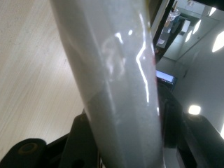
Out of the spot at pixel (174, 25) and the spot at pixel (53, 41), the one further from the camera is the spot at pixel (174, 25).
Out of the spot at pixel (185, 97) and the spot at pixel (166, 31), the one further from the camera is the spot at pixel (185, 97).
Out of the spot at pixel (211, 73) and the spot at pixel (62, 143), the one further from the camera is the spot at pixel (211, 73).
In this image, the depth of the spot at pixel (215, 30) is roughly 3.4 m.
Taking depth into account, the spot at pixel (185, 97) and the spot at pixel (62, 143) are 4.1 m apart.
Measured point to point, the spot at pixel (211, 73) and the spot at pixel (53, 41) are 3.7 m apart.
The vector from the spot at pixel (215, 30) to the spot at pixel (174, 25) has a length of 1.4 m.
